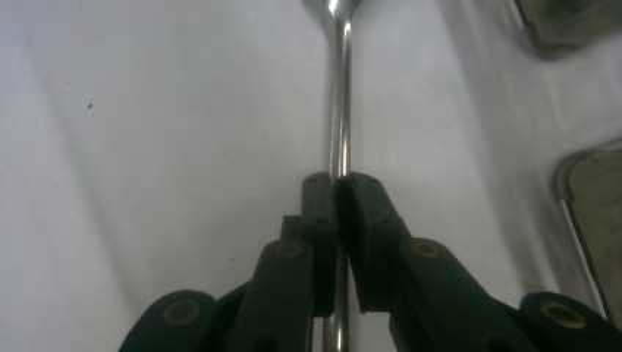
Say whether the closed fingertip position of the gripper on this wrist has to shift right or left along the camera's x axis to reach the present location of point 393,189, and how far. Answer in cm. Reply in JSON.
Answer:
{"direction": "right", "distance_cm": 2.0}

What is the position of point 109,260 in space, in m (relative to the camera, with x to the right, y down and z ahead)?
(-0.072, 0.030, 0.114)

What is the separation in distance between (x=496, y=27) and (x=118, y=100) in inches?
5.29

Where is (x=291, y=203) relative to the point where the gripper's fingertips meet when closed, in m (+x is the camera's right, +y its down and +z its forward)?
(-0.016, 0.003, 0.000)

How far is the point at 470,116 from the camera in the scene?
0.111 m

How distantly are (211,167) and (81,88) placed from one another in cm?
5.4

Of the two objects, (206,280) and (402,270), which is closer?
(402,270)

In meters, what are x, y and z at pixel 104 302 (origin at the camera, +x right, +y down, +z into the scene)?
(-0.074, 0.046, 0.115)

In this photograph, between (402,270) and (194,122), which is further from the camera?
(194,122)

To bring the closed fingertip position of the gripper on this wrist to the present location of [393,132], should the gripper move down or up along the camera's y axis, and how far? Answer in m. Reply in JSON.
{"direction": "up", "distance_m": 0.022}

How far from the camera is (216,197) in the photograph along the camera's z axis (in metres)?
0.113

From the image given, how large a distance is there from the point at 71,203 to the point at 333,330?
0.101 m

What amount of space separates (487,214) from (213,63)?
0.110m

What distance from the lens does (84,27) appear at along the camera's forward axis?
4.36 inches

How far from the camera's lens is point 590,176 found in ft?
0.323

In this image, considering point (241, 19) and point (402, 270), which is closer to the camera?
point (402, 270)

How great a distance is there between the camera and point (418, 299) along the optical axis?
0.178 feet

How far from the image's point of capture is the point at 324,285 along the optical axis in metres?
0.070

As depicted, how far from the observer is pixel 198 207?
113 millimetres

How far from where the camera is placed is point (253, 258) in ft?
0.372

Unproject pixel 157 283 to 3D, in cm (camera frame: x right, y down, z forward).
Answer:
(-5.5, 3.9, 11.4)

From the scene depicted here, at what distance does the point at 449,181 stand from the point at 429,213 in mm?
13

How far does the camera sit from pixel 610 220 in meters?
0.094

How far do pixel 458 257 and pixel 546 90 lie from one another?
6.6cm

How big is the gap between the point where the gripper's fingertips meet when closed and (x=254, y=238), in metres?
0.033
